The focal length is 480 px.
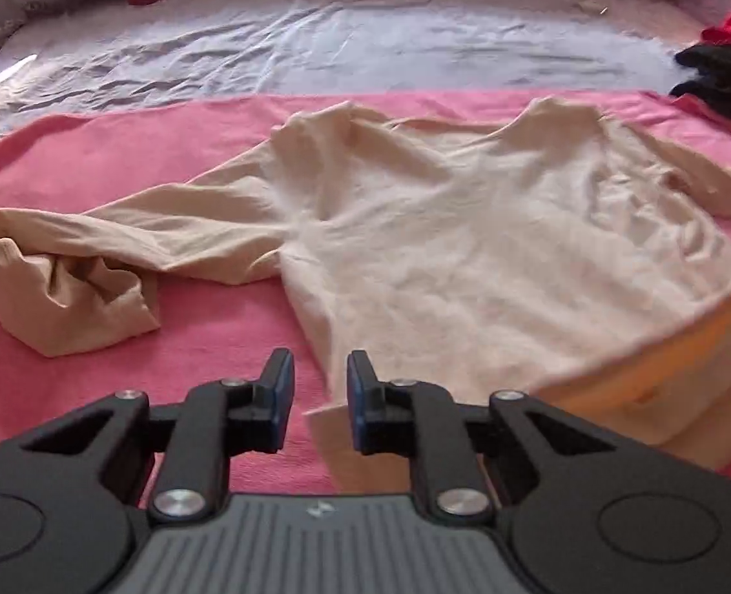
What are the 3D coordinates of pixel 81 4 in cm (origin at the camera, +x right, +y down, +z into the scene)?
(-57.7, -59.1, 72.6)

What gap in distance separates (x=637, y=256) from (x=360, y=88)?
0.347m

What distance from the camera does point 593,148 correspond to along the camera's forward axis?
41.3 centimetres

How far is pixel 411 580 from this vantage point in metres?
0.050

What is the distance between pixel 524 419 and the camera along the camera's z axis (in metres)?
0.089

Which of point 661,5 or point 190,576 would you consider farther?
point 661,5

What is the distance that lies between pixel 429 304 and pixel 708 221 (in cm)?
26.4

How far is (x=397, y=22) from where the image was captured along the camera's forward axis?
25.48 inches

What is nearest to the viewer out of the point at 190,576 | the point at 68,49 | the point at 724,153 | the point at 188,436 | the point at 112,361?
the point at 190,576

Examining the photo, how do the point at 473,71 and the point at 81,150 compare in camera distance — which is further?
the point at 473,71

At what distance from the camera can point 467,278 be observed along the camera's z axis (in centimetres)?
30.3

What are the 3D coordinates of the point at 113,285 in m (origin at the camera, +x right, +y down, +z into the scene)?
(-0.155, -0.004, 0.271)

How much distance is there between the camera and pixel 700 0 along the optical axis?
86.1 cm

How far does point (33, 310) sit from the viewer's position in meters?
0.238

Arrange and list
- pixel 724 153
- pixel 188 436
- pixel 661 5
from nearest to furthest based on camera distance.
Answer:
pixel 188 436, pixel 724 153, pixel 661 5

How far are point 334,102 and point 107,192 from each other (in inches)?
9.80

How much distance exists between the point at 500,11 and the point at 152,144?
65.7 centimetres

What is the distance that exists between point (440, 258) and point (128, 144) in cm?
32.1

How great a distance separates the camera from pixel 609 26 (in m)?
0.732

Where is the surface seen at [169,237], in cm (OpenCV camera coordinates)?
(-13.2, -3.9, 30.5)

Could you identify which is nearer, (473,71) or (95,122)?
(95,122)

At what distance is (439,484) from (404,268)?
24.4 cm

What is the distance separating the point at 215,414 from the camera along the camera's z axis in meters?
0.089
